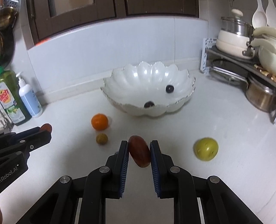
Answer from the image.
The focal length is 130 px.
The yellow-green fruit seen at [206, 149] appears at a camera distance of 8.6 in.
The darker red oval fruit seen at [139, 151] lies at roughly 4.4 in from the camera.
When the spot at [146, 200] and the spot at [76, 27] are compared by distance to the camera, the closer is the spot at [146, 200].
